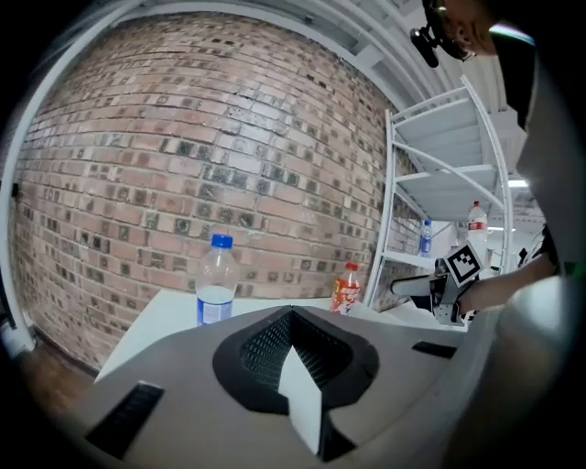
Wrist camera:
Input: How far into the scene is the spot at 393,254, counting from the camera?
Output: Looks like 626 millimetres.
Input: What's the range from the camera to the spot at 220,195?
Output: Approximately 398 millimetres.
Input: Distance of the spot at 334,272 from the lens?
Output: Maybe 614 millimetres.
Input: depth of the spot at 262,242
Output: Its depth is about 466 millimetres.
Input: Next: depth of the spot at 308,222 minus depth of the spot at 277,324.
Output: It's 453 millimetres farther away.
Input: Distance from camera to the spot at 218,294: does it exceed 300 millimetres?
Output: nope
